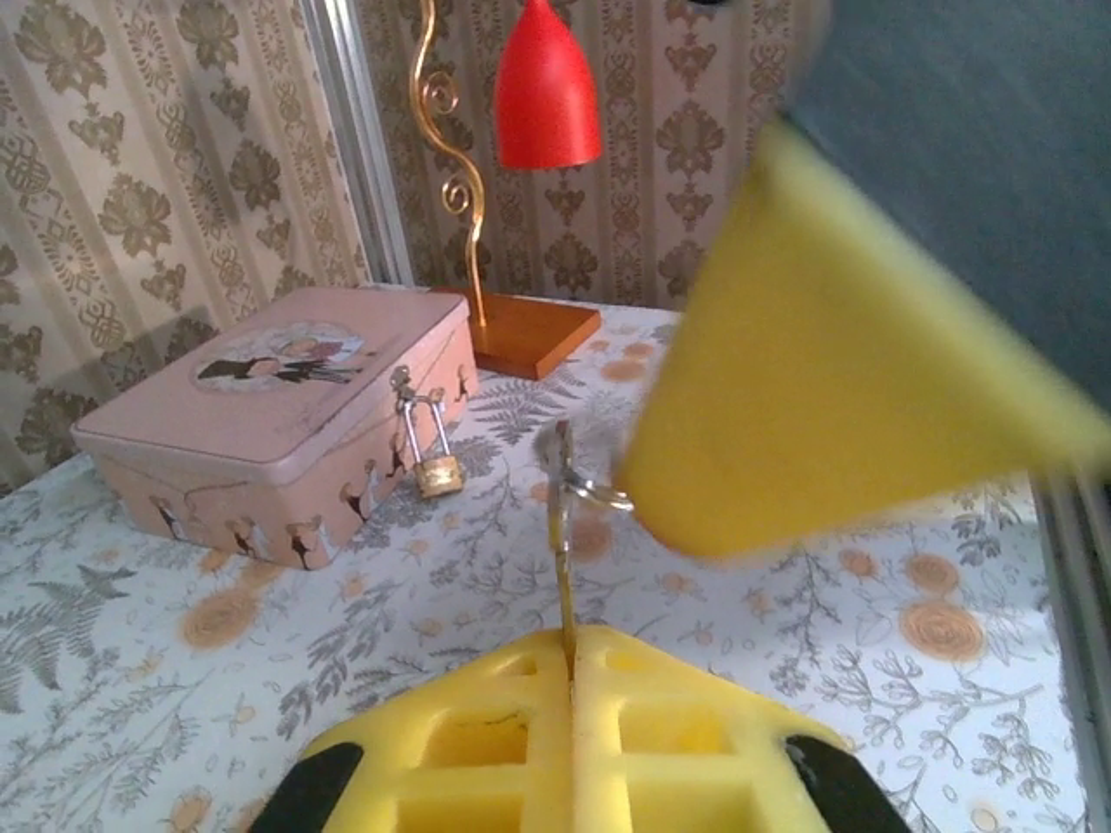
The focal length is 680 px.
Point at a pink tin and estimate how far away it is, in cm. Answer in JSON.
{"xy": [261, 450], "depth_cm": 38.9}
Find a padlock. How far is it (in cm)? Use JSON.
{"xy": [441, 472], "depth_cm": 47.0}
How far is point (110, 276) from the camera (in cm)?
58.4
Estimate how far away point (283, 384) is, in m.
0.457
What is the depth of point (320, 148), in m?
0.780
